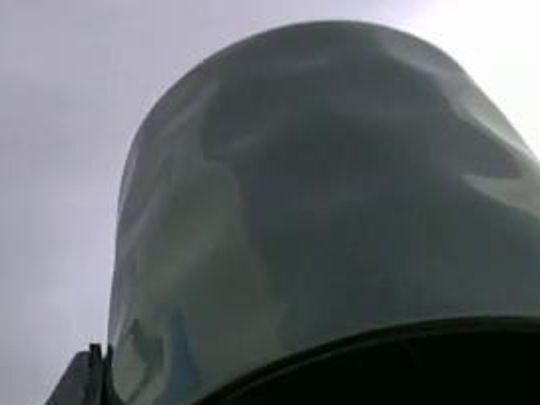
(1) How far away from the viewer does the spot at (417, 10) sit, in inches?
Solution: 30.8 in
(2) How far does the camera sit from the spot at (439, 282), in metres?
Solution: 0.099 m
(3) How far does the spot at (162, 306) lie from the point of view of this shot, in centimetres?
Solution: 11.4 cm
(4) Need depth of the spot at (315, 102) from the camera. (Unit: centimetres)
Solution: 13.7 cm
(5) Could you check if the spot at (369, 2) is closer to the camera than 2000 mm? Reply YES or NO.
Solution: YES
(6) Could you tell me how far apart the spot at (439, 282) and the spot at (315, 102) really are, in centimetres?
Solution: 4.8 cm
